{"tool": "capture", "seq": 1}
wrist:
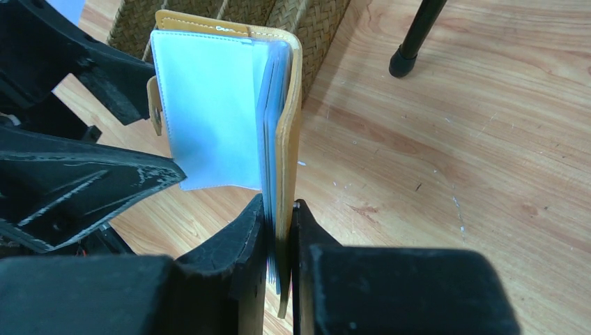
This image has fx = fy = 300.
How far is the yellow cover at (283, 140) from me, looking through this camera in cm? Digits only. 9.4
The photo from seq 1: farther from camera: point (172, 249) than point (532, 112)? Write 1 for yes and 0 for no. 1
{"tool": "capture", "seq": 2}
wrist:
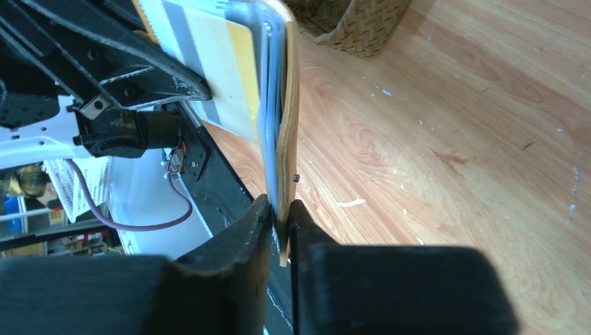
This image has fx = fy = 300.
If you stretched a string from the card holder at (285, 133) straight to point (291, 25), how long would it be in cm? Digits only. 3.7
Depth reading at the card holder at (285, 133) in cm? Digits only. 11.0
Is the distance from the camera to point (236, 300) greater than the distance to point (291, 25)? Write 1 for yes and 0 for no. 0
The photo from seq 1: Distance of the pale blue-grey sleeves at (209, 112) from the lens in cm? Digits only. 16.4
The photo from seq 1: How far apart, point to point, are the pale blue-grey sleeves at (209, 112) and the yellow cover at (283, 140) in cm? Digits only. 8.5
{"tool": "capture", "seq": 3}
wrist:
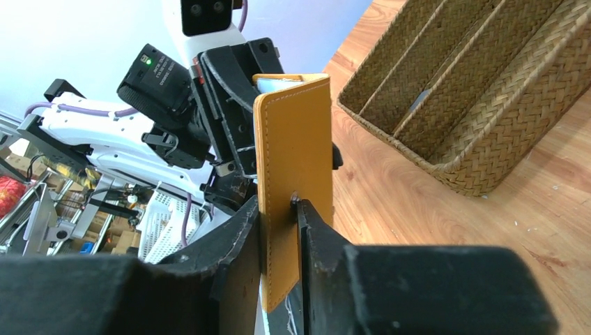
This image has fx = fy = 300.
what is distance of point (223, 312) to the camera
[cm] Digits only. 7.1
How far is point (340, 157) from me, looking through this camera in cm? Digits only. 19.6
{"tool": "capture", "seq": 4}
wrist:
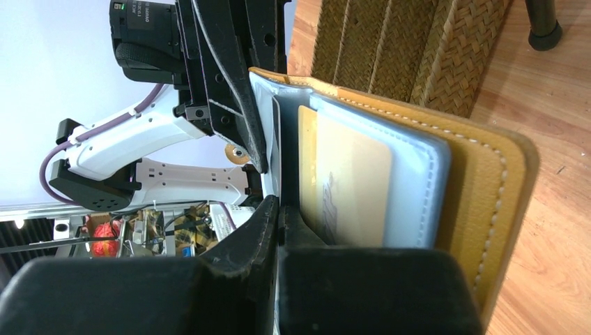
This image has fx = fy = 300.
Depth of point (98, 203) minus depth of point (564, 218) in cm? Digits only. 21.4
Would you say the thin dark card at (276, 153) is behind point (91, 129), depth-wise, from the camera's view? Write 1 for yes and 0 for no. 0
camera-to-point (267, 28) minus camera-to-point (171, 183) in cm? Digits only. -31.2
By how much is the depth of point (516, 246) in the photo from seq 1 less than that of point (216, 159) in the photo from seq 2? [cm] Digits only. 24.6
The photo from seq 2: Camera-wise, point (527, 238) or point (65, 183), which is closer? point (527, 238)
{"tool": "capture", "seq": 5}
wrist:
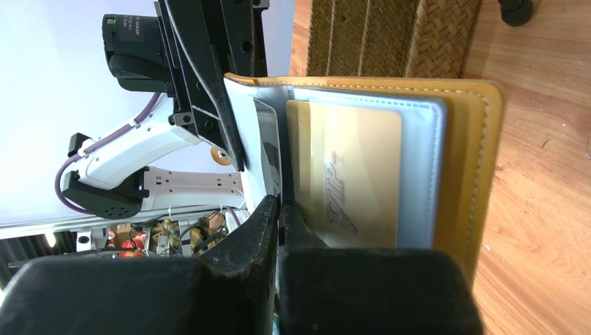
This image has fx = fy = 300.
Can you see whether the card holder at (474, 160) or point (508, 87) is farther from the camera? point (508, 87)
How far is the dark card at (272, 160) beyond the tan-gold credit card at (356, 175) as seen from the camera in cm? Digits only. 4.0
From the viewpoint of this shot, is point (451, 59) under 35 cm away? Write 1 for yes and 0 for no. 1
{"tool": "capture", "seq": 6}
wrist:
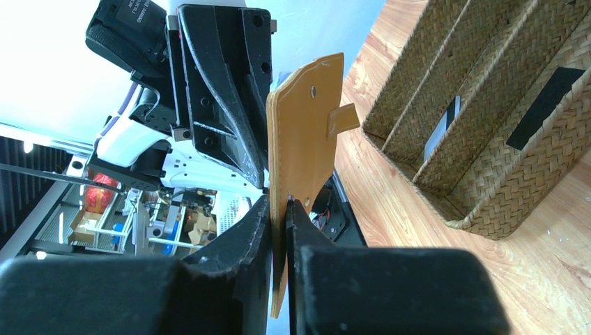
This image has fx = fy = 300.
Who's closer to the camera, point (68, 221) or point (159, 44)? point (159, 44)
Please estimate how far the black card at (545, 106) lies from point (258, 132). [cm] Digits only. 29.2
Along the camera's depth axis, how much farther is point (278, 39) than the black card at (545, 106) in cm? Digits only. 43.3
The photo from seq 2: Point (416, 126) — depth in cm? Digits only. 23.5
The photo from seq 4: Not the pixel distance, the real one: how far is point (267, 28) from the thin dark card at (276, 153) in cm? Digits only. 8.5
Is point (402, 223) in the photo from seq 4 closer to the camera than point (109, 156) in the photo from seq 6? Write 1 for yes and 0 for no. 1
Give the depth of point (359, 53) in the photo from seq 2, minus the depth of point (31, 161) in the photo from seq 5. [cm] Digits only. -50.7
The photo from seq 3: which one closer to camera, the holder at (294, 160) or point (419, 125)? holder at (294, 160)
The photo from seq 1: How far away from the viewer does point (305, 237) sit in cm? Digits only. 9.2
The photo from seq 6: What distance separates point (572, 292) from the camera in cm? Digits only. 24.1
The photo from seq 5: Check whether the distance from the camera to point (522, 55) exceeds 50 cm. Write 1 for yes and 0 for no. 0
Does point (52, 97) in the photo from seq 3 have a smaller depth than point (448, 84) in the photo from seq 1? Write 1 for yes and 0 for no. 0
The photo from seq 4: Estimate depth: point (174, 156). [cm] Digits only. 86.2
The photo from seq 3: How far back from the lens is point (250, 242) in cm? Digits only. 10.8
